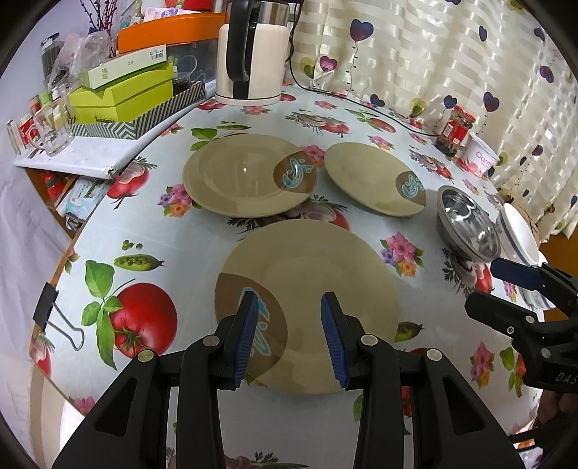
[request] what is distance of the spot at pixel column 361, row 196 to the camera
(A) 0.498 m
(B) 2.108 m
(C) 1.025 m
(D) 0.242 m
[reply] D
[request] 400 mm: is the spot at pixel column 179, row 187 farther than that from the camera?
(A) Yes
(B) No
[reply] B
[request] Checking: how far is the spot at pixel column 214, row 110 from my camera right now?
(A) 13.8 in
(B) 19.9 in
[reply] A
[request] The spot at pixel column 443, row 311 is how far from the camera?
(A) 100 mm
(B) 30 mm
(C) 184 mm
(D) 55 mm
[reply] C
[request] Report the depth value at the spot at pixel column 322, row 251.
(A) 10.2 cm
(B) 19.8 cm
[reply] B
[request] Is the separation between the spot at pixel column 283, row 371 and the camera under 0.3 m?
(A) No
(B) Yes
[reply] B
